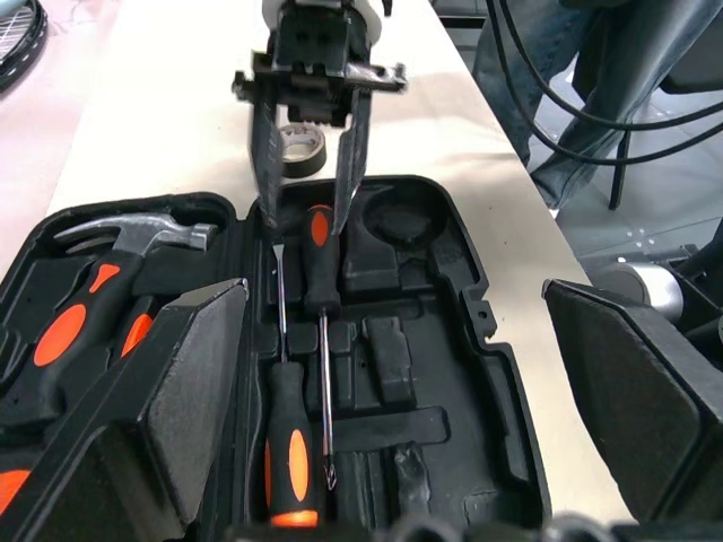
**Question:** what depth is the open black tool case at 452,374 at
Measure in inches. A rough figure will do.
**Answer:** About 9 in.

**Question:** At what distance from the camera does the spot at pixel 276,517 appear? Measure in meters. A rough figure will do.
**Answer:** About 0.19 m.

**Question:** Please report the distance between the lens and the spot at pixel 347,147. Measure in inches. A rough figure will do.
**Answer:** About 10 in.

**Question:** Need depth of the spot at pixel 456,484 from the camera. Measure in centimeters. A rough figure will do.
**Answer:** About 21 cm.

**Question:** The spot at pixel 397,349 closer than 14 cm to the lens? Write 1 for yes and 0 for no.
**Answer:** 0

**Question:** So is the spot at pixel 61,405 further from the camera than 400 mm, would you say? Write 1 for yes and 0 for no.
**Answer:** 0

